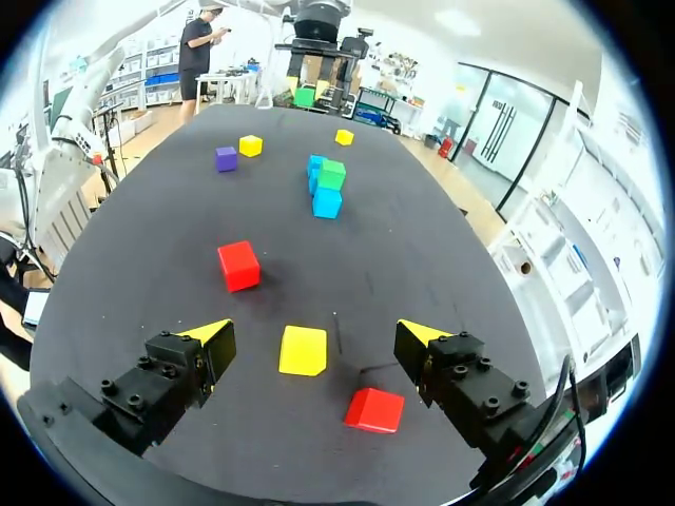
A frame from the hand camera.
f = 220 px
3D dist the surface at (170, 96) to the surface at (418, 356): 540.3 centimetres.
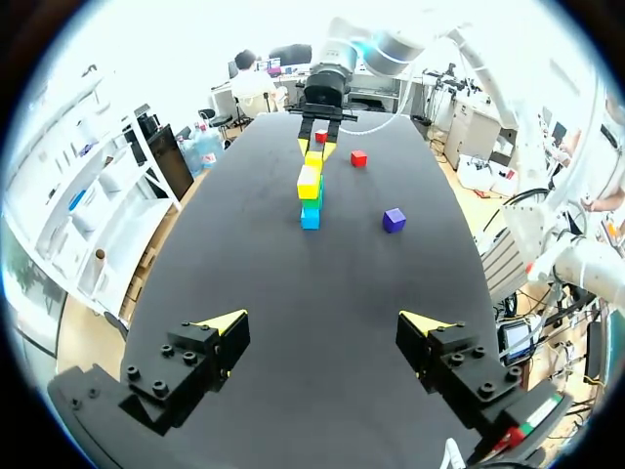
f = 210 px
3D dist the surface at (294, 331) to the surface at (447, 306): 24.3 centimetres.
